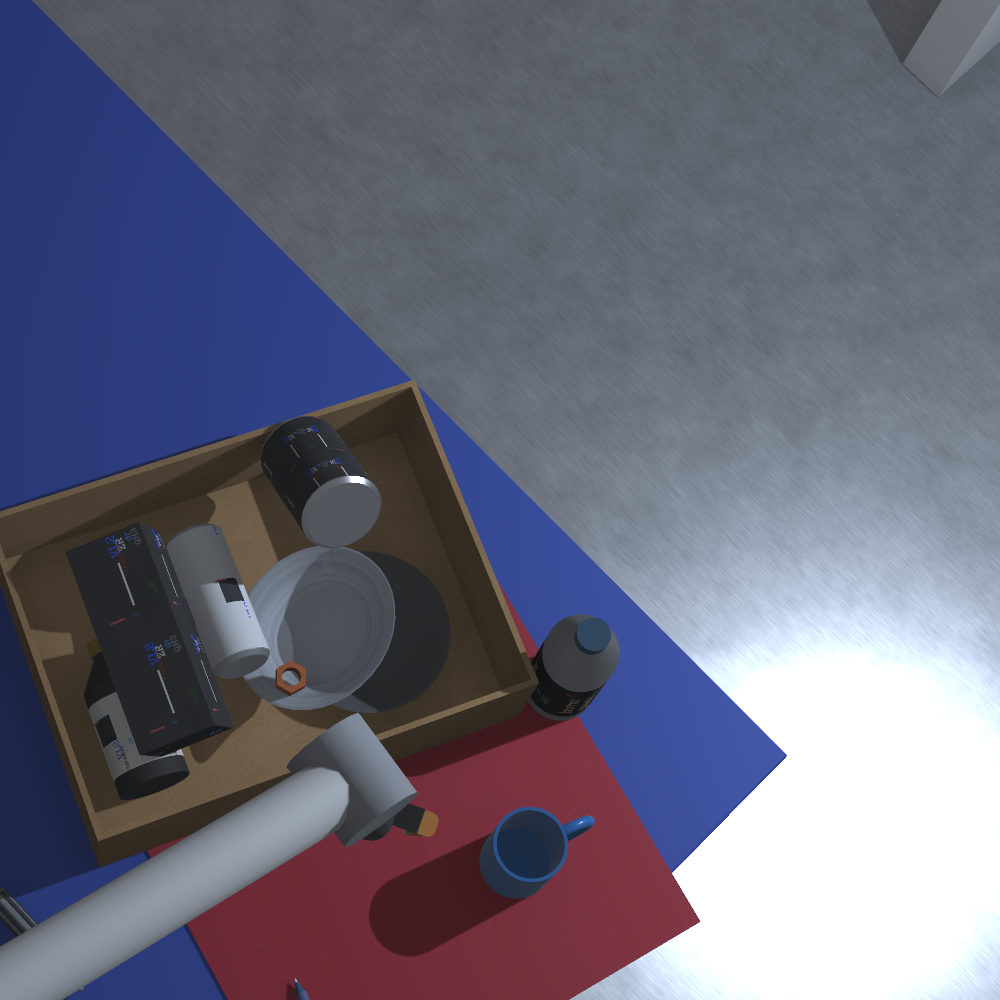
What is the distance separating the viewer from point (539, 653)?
211.3 centimetres

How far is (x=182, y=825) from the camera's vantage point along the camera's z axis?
2.046m

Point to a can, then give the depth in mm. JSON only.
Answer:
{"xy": [218, 601], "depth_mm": 2087}

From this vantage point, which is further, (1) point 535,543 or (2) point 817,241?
(2) point 817,241

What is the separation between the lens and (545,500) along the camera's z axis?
3047 millimetres

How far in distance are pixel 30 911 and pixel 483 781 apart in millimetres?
416

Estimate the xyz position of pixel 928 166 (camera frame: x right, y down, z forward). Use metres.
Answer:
(0.594, -0.462, 3.295)

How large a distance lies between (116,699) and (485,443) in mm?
1074

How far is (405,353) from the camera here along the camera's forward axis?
121.46 inches

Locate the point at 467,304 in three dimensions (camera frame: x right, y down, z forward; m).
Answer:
(-0.043, -0.257, 3.121)

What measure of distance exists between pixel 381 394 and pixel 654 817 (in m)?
0.459

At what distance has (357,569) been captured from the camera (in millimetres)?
2126

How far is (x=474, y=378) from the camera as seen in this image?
10.132ft

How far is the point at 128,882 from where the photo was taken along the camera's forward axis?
4.817ft

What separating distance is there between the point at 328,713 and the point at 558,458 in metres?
0.977

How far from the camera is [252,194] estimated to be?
10.259 feet

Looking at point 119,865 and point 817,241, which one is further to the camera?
point 817,241

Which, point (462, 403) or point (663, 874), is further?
point (462, 403)
